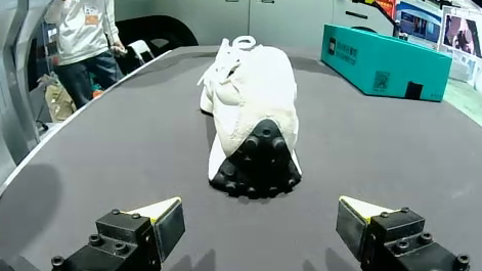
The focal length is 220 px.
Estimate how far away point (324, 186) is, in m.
0.207
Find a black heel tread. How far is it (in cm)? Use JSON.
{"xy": [256, 164], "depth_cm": 17.1}
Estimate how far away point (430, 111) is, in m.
0.402
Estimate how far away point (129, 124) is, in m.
0.302
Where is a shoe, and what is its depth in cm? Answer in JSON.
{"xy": [251, 108], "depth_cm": 16.1}
